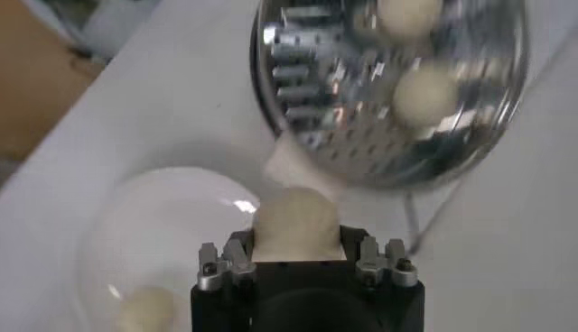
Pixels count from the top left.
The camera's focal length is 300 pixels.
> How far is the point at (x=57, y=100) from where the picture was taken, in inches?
41.4 in
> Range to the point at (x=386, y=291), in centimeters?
14.6 cm
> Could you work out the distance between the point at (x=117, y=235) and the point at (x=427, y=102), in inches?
18.5 in
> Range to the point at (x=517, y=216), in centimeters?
52.9 cm
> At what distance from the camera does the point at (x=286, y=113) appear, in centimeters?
33.7 cm
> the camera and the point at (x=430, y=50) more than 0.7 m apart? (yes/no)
no
